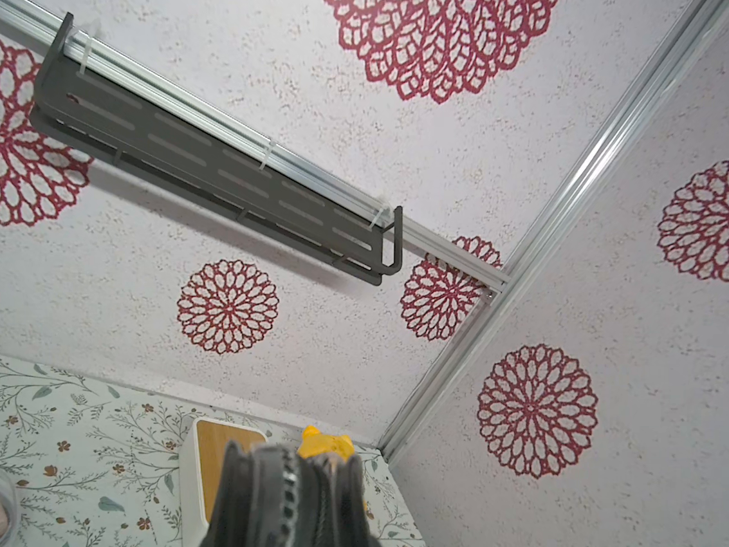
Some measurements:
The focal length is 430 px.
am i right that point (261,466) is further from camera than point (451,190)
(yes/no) no
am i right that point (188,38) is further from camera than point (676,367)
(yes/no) no
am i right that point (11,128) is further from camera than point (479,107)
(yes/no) no
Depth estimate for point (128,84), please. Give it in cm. 47.7
